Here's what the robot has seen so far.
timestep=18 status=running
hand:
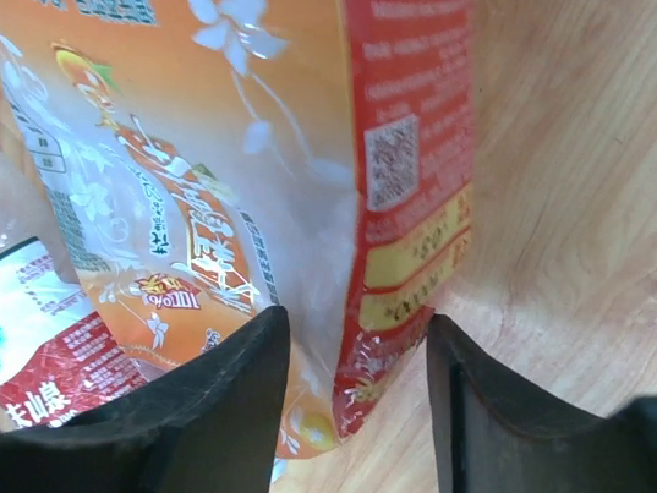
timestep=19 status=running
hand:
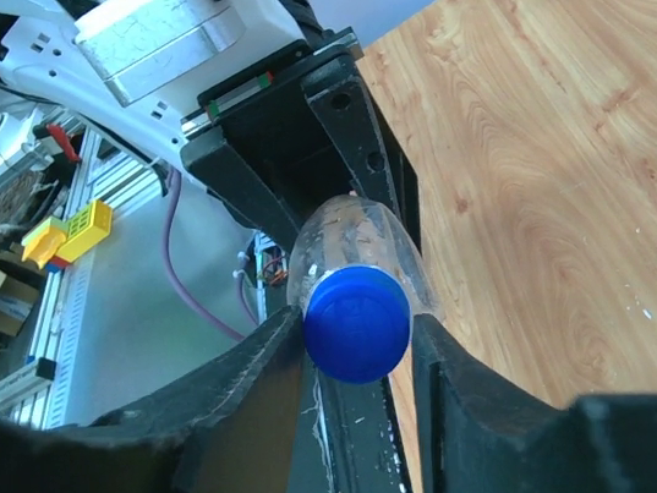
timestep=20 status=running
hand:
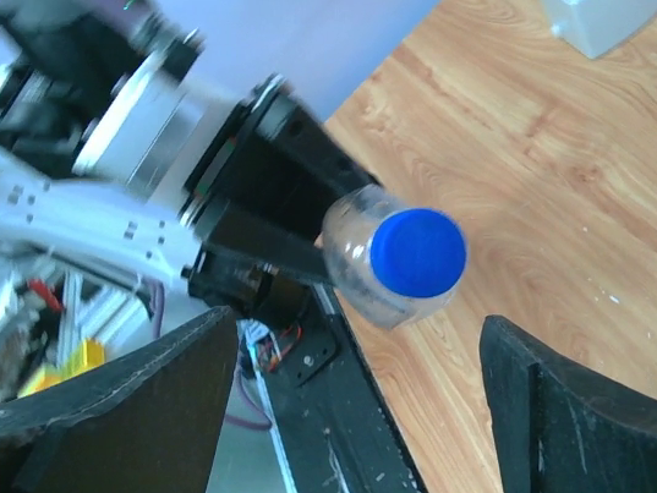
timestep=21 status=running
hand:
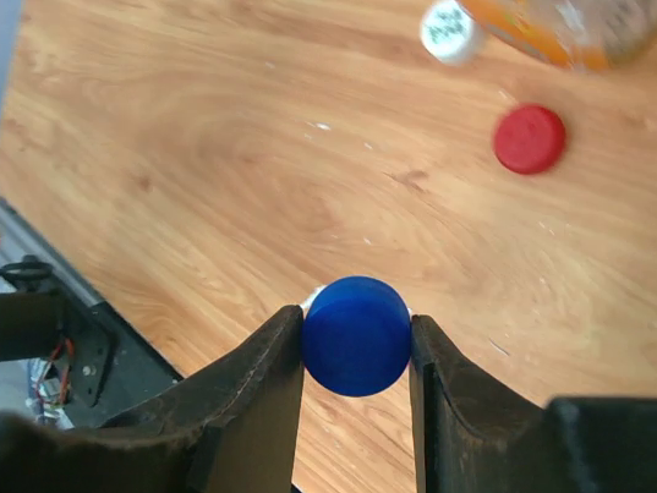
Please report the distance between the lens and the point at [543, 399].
9.0 in.

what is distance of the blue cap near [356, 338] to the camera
5.2 in.

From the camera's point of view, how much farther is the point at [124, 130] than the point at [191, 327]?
3.1 in.

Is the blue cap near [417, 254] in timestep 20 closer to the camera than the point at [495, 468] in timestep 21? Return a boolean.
False

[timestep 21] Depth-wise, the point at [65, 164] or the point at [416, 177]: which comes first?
The point at [416, 177].

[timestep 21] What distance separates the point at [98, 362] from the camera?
18.6 in.

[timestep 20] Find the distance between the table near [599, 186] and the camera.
17.1 in.

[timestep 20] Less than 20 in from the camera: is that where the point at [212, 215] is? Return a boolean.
True

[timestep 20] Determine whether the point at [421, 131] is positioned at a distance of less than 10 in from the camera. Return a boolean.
False

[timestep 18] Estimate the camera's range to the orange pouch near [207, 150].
4.6 in.

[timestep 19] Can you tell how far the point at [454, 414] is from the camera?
3.0 in.

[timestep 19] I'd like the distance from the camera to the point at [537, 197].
18.0 in.

